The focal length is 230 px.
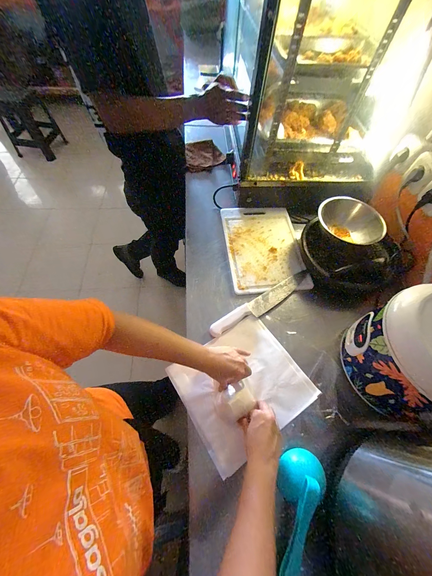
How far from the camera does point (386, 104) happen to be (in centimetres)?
59.3

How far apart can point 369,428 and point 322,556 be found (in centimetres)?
23.6

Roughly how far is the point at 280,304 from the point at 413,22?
65.9cm

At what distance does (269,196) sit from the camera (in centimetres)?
80.0

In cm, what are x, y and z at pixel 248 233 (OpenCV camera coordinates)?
(10.8, -18.3, 77.0)

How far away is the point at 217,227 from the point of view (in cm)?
78.9

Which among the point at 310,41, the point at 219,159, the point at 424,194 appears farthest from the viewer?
the point at 219,159

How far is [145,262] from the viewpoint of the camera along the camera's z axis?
4.981 ft

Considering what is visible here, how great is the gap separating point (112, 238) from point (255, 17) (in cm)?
178.1

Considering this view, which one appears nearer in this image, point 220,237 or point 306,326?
point 306,326

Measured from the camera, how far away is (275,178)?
0.741 m

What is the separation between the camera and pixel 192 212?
840 mm

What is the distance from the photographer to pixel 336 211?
0.708 m

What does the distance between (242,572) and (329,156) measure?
920 mm

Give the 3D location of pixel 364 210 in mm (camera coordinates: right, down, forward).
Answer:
(439, -230, 678)

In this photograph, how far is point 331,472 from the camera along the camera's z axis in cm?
47.1

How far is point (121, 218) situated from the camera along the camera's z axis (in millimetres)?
1987

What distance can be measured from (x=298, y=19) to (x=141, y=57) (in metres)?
0.380

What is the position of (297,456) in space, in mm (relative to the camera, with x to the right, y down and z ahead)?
(168, 345, 471)

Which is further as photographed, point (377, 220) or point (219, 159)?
point (219, 159)

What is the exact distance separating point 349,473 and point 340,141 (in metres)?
0.830

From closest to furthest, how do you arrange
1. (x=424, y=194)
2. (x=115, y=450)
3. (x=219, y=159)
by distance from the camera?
(x=115, y=450)
(x=424, y=194)
(x=219, y=159)
